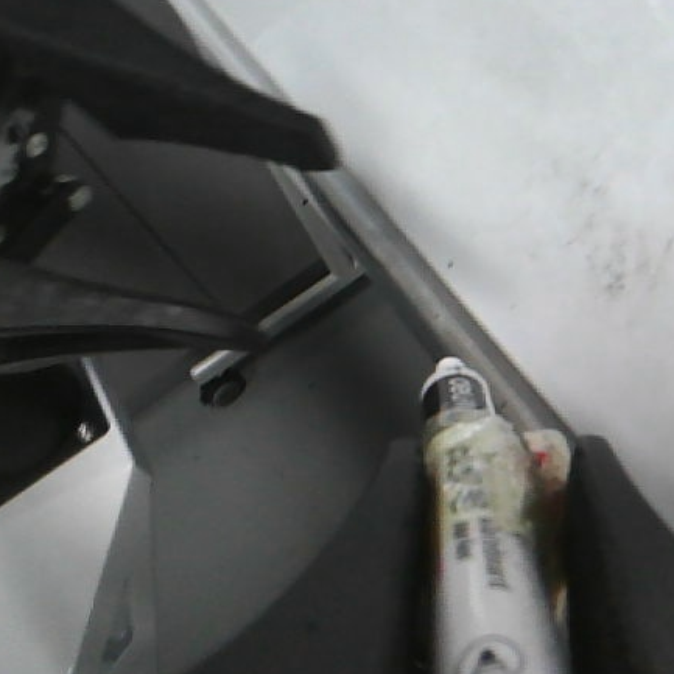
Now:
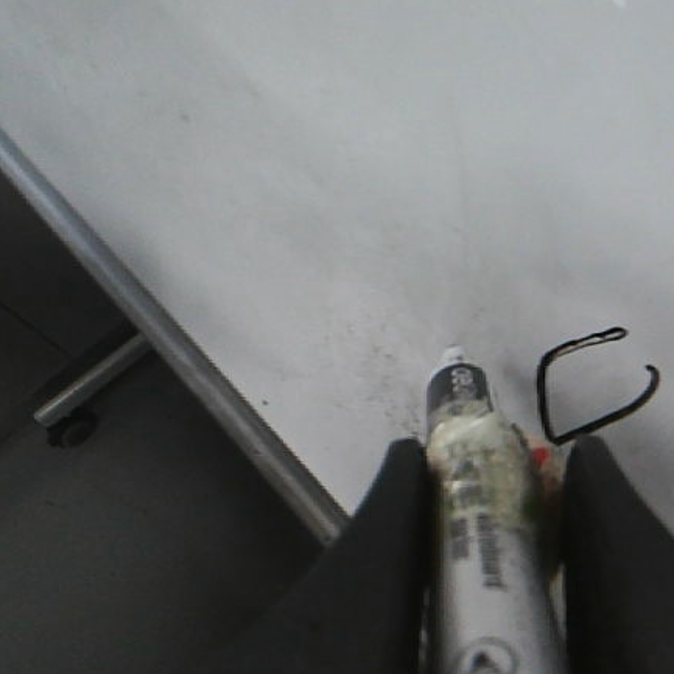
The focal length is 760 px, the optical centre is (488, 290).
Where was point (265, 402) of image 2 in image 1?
[450, 264]
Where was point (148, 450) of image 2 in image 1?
[286, 410]
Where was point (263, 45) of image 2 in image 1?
out of view
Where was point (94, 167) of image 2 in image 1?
[301, 39]
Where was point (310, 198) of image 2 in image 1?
[529, 29]
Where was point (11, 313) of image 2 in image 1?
[181, 261]
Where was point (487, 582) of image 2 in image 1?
moved
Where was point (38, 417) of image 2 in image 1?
[192, 367]
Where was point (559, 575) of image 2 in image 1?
on the gripper
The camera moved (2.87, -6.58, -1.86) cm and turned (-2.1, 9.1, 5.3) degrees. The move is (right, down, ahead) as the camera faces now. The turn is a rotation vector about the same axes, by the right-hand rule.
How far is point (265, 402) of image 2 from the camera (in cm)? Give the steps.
Match in image 1: (450, 264)
Lens distortion: small
Without the rotation = (450, 264) rotated by (2.1, -9.1, -5.3) degrees = (323, 245)
Shift in y = 245 - 402 = -157 px
Pixels from centre = 245 - 290 = -45 px
Depth = (focal length * move down - pixels from centre * move ahead) / shift = (760 * (-6.58) - (-45) * (-1.86)) / (-157) = (-5000.8 - 83.7) / (-157) = -5084.5 / (-157) = 32.4 cm
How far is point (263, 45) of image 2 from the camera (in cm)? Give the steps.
Match in image 1: out of view, so can't triangulate
Depth ~ 27.9 cm
